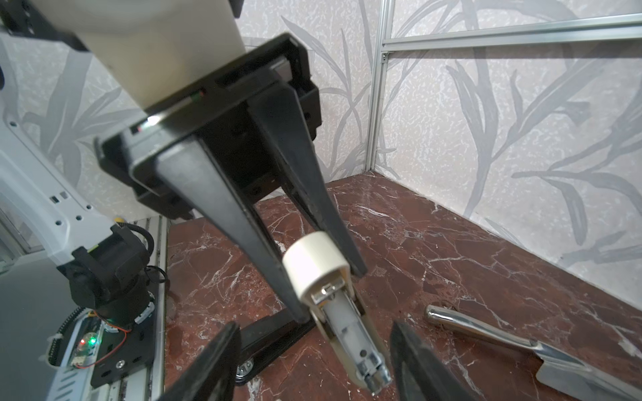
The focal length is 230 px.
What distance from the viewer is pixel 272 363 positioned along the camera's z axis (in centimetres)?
32.2

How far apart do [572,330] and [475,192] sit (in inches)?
13.05

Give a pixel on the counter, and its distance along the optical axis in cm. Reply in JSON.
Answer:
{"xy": [451, 260], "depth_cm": 48.0}

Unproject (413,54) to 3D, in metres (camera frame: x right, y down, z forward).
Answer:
(0.297, -0.406, 0.664)

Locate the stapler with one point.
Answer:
(343, 319)

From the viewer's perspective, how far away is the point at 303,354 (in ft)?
1.085

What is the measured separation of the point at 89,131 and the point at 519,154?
96.6cm

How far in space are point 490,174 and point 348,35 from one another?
54.3cm

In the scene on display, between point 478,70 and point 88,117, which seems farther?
point 478,70

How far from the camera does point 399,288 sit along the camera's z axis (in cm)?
42.2

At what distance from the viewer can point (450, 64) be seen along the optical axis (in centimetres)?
58.6

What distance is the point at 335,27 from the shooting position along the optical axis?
0.660 m

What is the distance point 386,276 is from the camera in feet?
1.466

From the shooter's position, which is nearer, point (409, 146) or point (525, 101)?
point (525, 101)

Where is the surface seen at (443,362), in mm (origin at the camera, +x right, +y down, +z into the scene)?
(184, 212, 318)

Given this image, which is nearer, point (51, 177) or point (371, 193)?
point (51, 177)

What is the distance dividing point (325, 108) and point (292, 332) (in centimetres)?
63.0

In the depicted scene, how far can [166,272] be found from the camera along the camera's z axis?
1.534 ft

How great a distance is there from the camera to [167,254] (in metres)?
0.512
